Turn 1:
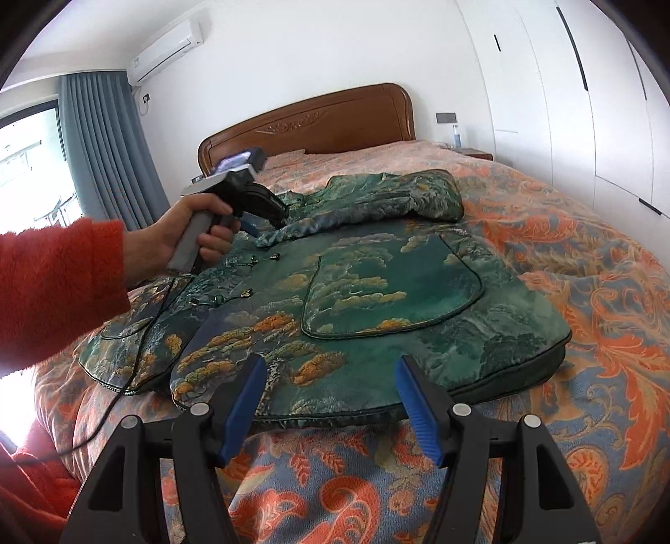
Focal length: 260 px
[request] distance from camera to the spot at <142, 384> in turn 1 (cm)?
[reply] Estimated at 15.9 cm.
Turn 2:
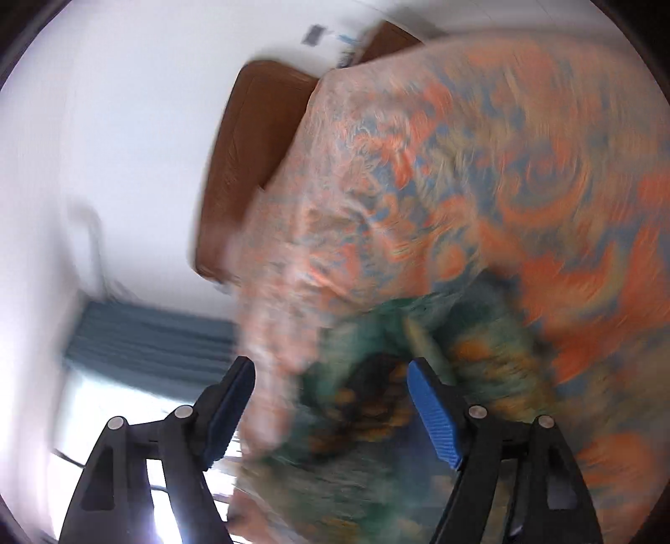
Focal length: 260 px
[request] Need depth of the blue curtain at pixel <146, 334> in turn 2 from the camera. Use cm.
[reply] Depth: 191.4 cm.
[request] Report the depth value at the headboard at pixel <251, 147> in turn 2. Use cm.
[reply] The headboard at pixel <251, 147> in turn 2 sits about 137.7 cm away.
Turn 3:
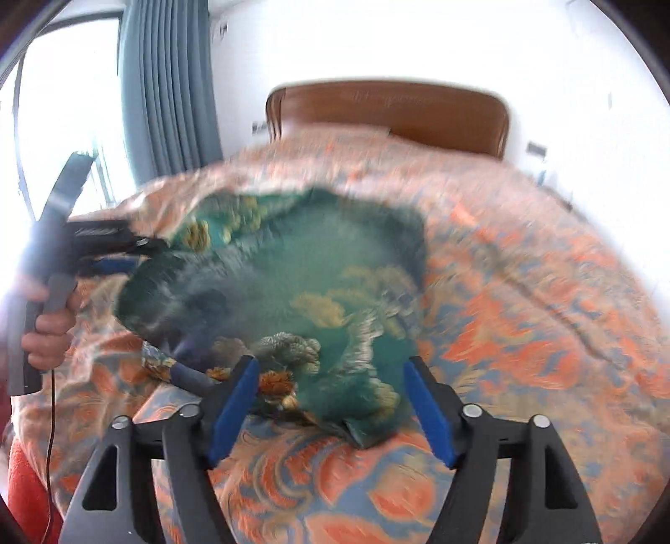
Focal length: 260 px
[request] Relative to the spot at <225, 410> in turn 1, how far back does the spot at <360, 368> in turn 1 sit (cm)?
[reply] Something like 6.3 cm.
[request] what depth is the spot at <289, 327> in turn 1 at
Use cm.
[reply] Depth: 18.8 cm.
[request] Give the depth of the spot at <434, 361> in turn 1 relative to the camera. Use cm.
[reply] It's roughly 11.9 cm from the lens.
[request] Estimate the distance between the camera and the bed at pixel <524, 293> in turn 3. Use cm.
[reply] Roughly 27.7 cm from the viewpoint.
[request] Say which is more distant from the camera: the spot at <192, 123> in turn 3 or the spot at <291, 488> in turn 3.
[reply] The spot at <192, 123> in turn 3 sits farther back.
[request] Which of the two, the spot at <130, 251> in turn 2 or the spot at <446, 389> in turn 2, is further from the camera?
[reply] The spot at <130, 251> in turn 2 sits farther back.
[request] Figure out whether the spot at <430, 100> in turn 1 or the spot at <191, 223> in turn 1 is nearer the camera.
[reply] It's the spot at <191, 223> in turn 1.
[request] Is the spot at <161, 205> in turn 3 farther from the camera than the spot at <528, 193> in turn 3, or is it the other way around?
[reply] The spot at <528, 193> in turn 3 is deeper.
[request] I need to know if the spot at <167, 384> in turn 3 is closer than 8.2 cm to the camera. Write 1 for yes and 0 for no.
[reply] 0
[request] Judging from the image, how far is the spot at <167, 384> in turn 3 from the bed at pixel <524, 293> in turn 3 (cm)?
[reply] approx 43.0 cm
